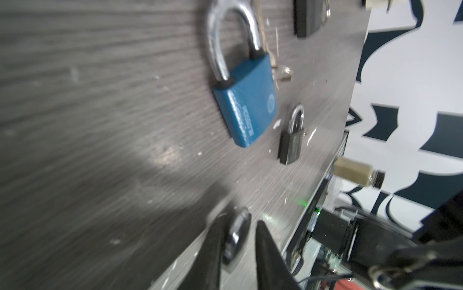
Give me the fingertip distance to the shackle at pixel (219, 63). Answer: approx 3.3 inches
Lining up with the dark padlock at pixel (291, 135) — what's the left/right and up/down move for the gripper? Answer: Roughly 2.0 inches to the right and 1.0 inches up.
How far to go forward till I'm level with the dark padlock at pixel (291, 135)? Answer: 2.7 inches more.
